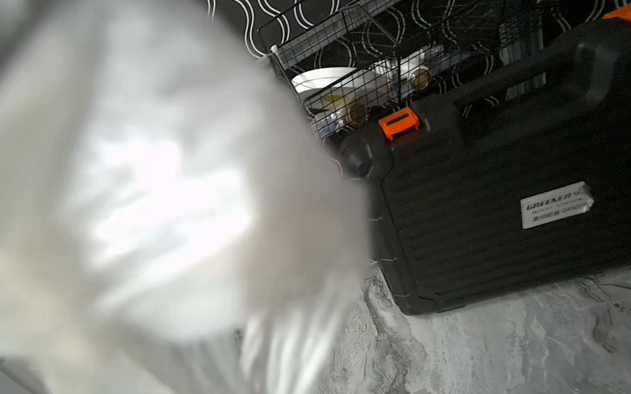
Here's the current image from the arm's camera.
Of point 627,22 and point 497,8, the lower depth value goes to point 627,22.
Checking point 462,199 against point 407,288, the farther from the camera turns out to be point 407,288.
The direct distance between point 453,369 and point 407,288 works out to 107 mm.
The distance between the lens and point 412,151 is 380 mm.
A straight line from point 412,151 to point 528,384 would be 281 mm long.
